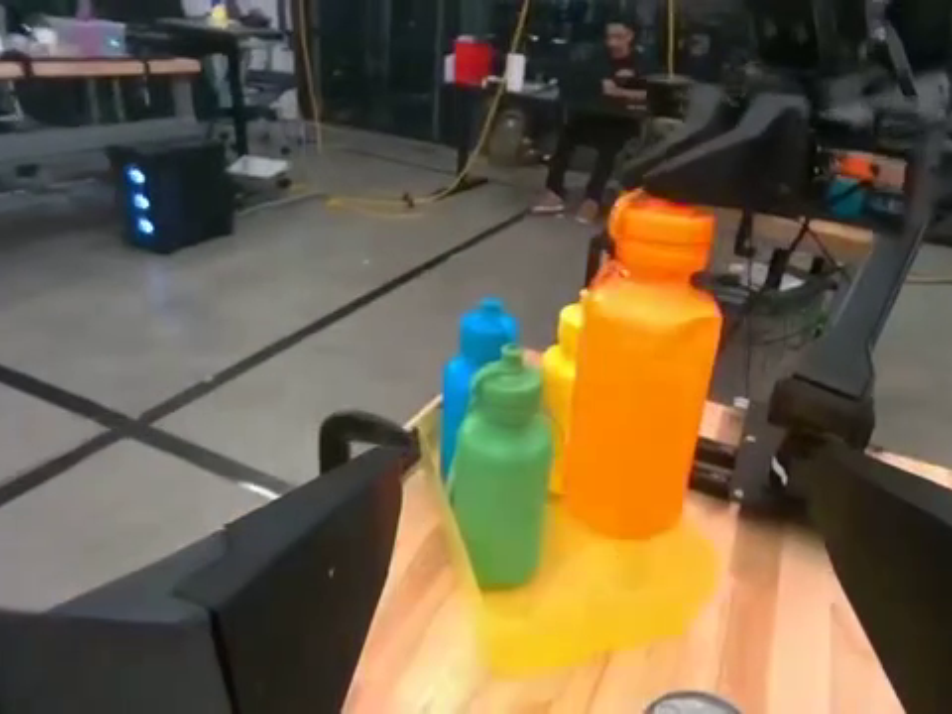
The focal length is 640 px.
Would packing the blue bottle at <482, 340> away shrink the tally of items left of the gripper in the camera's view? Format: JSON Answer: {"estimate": "yes"}
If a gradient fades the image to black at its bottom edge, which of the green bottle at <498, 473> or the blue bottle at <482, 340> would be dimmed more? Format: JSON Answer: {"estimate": "the green bottle"}
